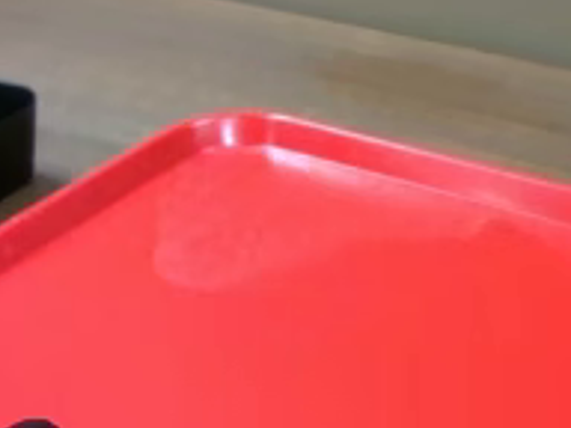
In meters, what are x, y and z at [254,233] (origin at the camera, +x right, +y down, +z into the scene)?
(-0.012, 0.009, 0.481)

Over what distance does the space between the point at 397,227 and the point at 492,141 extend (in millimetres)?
113

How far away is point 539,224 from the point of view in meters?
0.471

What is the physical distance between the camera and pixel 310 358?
15.74 inches

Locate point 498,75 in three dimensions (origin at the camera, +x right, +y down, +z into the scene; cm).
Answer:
(14.3, -9.3, 64.0)

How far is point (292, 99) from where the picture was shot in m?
0.618

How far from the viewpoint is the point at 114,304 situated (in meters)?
0.440

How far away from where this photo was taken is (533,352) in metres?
0.390

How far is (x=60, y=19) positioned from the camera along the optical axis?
755 mm

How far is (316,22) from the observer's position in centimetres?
73.6

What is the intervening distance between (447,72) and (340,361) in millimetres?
307

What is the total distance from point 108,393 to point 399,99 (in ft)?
0.957

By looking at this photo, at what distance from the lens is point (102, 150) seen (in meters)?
0.569

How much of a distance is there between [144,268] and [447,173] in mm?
156

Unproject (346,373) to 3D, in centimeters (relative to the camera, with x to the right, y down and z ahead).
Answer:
(2.6, 6.2, 39.1)

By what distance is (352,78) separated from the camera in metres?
0.644

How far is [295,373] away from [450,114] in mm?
251
